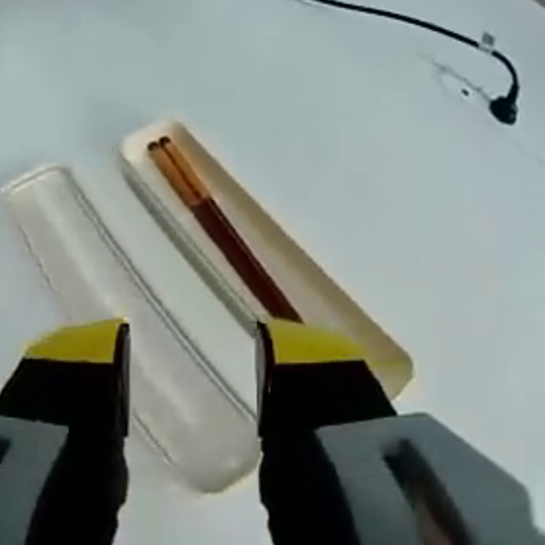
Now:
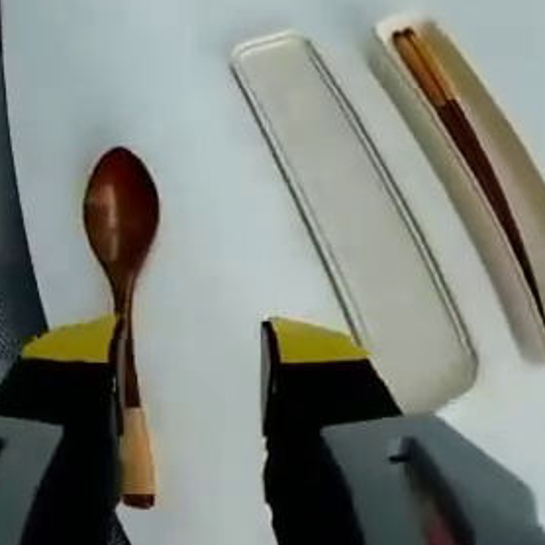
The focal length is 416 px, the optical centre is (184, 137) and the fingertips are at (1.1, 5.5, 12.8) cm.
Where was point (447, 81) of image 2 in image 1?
[203, 181]
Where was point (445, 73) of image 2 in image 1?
[200, 174]
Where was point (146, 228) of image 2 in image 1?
out of view
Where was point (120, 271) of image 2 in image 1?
out of view
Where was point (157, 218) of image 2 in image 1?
out of view
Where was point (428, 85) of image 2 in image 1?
[183, 189]
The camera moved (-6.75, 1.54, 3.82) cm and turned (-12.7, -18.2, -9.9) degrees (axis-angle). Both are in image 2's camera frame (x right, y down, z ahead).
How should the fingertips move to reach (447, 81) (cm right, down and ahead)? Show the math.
Match in image 1: (203, 181)
Lens distortion: too large to triangulate
Depth by eye ≈ 22.5 cm
Right of the camera ≈ 16.8 cm
Down from the camera ≈ -3.6 cm
Offset = (right, down, depth) - fingertips = (16.8, -3.6, 22.5) - (1.1, 5.5, 12.8) = (15.7, -9.1, 9.7) cm
Is that point where the fingertips would close? no
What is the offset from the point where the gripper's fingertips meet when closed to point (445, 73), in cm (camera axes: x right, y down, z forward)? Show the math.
Match in image 1: (200, 174)
Lens distortion: too large to triangulate
Depth by eye ≈ 22.7 cm
Right of the camera ≈ 16.8 cm
Down from the camera ≈ -4.1 cm
Offset = (right, down, depth) - fingertips = (16.8, -4.1, 22.7) - (1.1, 5.5, 12.8) = (15.7, -9.6, 9.9) cm
Is that point where the fingertips would close? no
